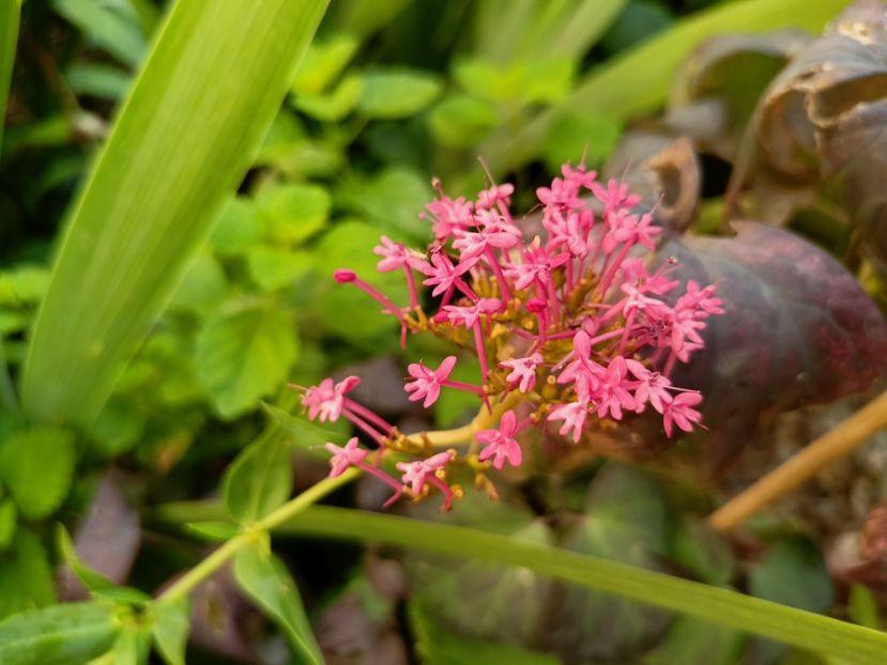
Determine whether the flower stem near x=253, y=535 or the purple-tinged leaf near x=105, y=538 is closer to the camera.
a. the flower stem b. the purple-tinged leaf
a
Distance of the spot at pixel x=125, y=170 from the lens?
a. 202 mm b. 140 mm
a
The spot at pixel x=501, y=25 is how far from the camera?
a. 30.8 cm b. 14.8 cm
a
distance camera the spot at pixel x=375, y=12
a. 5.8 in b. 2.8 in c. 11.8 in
c
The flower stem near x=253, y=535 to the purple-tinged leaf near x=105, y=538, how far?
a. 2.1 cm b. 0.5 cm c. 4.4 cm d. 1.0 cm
c
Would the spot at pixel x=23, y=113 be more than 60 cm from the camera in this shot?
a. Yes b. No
b
